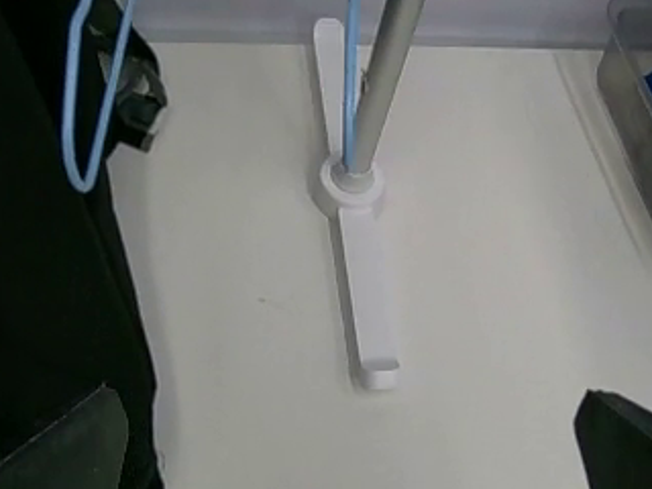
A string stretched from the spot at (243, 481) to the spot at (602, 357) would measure 315 millimeters.
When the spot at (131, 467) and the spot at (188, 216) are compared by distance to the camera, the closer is the spot at (131, 467).
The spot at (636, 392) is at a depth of 635 millimeters.
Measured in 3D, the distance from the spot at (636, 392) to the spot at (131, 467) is 409 millimeters.
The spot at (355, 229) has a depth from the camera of 651 millimeters.
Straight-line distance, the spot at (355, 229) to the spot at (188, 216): 135 millimeters.
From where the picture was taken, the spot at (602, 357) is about 647 millimeters away.
